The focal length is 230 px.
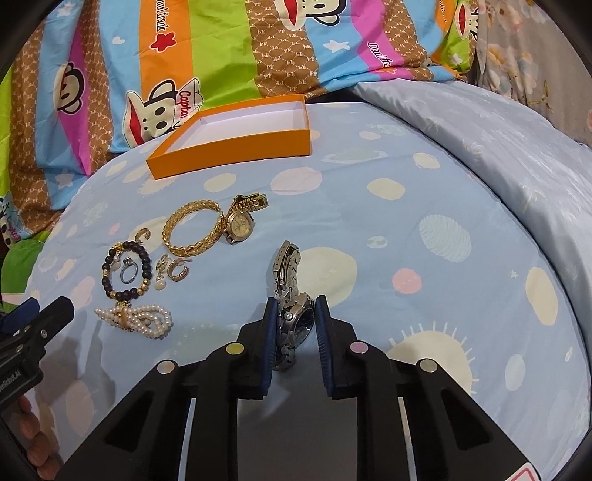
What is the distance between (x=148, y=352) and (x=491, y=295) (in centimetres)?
23.2

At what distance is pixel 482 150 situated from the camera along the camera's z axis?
0.605 feet

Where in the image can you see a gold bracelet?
(192,229)

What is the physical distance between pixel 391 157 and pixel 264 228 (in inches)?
6.53

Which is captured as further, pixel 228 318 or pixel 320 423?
pixel 228 318

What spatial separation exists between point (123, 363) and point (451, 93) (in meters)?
0.705

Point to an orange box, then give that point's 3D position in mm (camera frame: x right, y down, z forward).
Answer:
[237,143], at (-65, -115, 224)

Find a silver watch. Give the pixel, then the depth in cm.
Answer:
(290, 292), 12.8 cm

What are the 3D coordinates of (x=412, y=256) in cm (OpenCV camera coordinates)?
(7.8, 0.5, 14.2)

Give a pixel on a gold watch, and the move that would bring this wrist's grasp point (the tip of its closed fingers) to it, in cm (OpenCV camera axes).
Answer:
[241,220], offset (-4.3, -5.8, 3.7)

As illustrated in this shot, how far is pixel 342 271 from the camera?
142 mm

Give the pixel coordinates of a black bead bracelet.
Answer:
(128,271)

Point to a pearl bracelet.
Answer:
[137,320]

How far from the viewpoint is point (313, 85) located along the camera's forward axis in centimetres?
40.4

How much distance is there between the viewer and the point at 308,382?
10.1cm

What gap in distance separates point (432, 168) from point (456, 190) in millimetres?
42

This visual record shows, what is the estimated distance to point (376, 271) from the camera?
0.138 metres

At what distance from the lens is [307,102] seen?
42.8 centimetres

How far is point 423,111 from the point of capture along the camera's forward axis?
26.6 centimetres

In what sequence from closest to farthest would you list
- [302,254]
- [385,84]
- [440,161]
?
[302,254]
[440,161]
[385,84]

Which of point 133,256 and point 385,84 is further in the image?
point 385,84

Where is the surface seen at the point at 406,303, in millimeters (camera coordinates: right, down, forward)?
(64, 32, 122)

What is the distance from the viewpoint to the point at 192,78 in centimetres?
37.1
